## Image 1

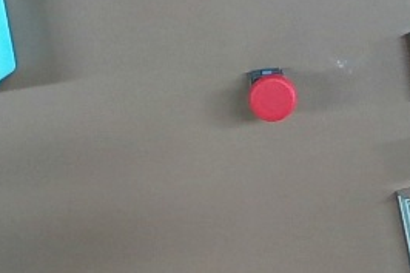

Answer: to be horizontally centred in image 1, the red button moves left.
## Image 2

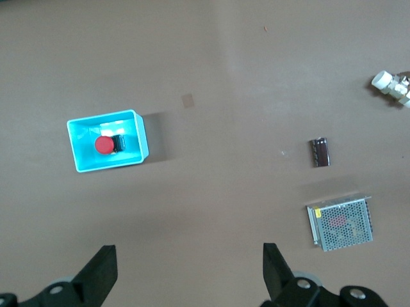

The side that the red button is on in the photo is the left.
